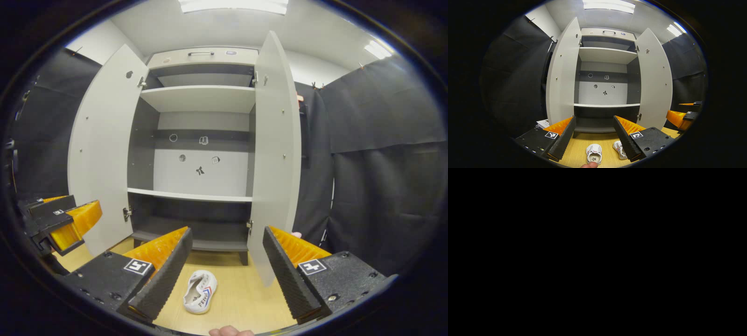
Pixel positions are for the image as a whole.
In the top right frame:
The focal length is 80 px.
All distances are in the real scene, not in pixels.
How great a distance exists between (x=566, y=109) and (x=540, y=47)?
42.75 inches

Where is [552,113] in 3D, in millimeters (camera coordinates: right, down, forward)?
(-142, 107, 194)

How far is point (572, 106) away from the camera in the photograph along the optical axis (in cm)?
40.0

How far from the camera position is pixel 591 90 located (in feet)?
2.160

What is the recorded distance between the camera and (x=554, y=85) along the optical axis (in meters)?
0.217

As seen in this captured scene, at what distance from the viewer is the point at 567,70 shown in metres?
0.324

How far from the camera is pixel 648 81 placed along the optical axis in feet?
1.260

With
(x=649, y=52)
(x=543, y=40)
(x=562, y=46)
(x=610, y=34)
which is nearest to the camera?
(x=562, y=46)

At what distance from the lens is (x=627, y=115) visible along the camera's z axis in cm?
59.3

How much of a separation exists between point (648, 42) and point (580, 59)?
0.593 metres

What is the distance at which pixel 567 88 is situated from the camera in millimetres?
342

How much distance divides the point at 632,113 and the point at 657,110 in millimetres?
290

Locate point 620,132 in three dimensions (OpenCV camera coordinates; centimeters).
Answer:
(3.8, 8.9, 9.3)

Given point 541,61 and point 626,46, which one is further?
point 541,61

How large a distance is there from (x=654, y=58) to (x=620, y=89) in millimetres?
438

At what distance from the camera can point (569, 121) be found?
0.421 ft

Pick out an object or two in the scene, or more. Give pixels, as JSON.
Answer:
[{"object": "open cabinet", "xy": [606, 104]}]

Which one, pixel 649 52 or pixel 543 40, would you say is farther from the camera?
pixel 543 40
